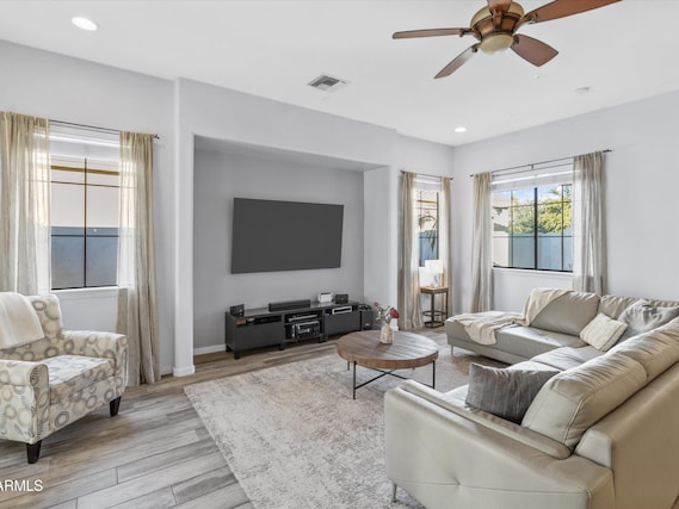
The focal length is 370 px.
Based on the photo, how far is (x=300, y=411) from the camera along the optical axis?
3046 millimetres

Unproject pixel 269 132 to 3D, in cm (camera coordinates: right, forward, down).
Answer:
(-83, 434, -144)

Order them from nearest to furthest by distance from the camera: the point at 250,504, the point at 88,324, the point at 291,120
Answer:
the point at 250,504, the point at 88,324, the point at 291,120

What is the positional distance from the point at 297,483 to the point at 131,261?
269 cm

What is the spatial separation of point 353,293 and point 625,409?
4532 mm

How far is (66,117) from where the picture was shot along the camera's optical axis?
3.38 m

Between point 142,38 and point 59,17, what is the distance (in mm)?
562

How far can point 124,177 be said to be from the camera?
11.9ft

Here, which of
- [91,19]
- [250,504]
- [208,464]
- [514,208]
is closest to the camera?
[250,504]

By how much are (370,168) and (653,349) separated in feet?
14.2

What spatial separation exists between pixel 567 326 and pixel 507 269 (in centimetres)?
205

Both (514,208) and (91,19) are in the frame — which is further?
(514,208)

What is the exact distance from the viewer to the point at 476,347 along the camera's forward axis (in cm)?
417

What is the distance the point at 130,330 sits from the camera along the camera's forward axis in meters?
3.62

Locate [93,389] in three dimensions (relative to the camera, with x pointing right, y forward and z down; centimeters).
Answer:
(-182, 271, 100)

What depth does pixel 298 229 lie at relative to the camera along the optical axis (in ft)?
17.1

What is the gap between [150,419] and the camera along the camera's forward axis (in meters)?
2.93

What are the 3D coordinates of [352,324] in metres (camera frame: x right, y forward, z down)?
(0.19, 5.35, 1.03)

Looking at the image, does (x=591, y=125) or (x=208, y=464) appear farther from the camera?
(x=591, y=125)

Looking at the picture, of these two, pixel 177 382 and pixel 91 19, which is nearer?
pixel 91 19

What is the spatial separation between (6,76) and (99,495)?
343cm

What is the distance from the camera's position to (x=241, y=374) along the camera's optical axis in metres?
3.89

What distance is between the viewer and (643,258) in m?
4.34
